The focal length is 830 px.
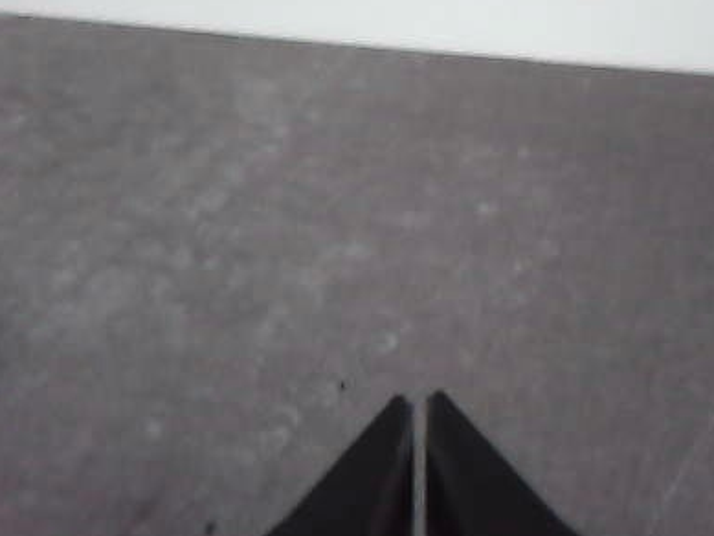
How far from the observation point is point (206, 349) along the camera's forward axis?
37.4cm

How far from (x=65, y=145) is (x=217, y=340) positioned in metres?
0.240

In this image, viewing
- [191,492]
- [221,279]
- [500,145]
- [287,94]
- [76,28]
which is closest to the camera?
[191,492]

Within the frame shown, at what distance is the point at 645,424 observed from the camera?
330mm

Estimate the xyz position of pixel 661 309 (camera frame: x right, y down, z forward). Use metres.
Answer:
(0.148, 0.020, 0.395)

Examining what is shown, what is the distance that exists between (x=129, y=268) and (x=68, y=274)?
0.029 metres

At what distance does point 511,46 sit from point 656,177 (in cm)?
22.5

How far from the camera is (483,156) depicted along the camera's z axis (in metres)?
0.540

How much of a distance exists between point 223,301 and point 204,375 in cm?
5.5

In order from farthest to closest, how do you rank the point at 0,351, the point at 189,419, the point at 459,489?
the point at 0,351, the point at 189,419, the point at 459,489

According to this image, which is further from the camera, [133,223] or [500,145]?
[500,145]

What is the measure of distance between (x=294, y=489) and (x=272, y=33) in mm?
512

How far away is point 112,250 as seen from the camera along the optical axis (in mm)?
446

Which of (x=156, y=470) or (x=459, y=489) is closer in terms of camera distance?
(x=459, y=489)

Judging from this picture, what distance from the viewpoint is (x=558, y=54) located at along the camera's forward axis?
0.682 meters

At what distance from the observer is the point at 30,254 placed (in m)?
0.443

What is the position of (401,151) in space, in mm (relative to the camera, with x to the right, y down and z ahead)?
(29, -78, 546)

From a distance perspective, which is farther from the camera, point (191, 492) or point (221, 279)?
point (221, 279)

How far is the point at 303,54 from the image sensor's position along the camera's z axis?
712 millimetres

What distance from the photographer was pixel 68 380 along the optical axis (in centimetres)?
35.8

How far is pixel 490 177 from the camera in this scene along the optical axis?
51.5 cm

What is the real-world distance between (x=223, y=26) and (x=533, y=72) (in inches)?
10.88

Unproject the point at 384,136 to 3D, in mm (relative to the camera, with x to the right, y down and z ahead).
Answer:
(19, -91, 566)
